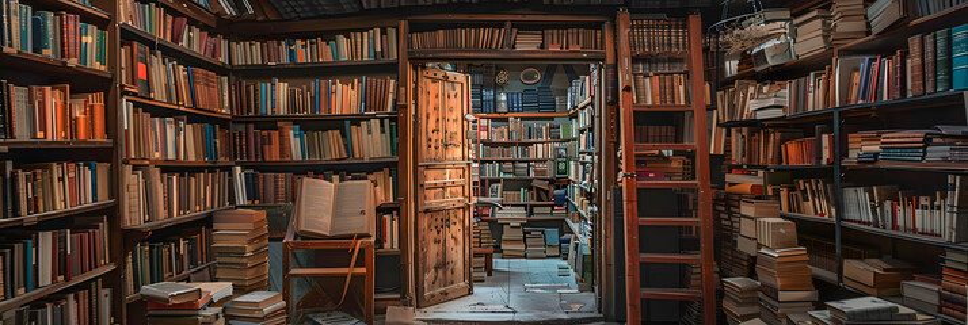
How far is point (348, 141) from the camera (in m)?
4.941
